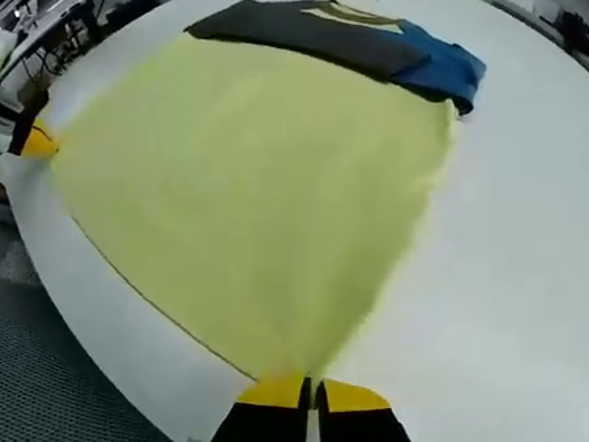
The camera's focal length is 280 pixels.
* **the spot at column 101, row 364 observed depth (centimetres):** 12
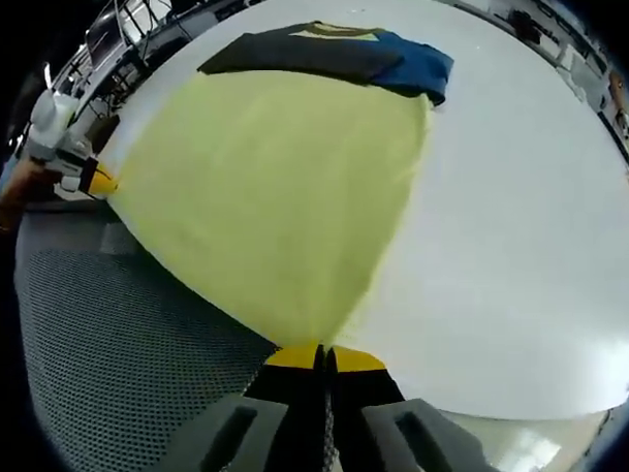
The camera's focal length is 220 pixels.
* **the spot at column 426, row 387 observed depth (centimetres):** 11
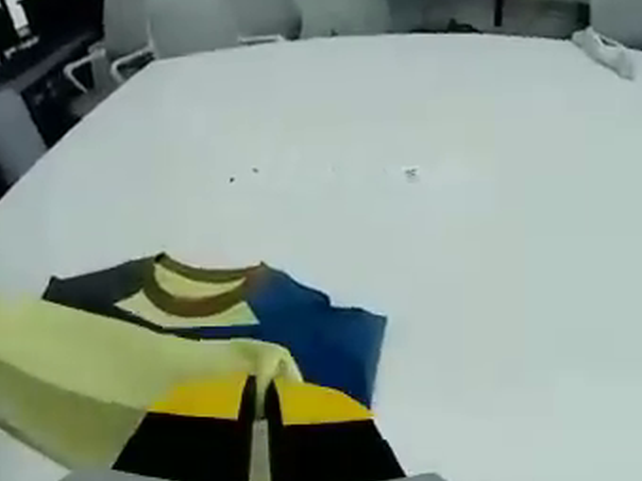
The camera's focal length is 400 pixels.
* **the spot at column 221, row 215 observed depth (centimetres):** 46
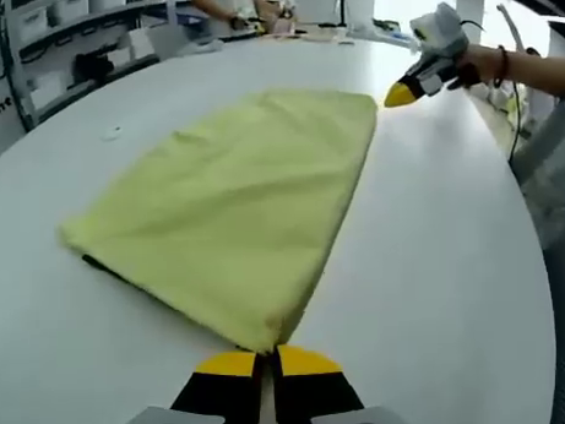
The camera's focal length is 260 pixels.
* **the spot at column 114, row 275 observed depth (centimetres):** 15
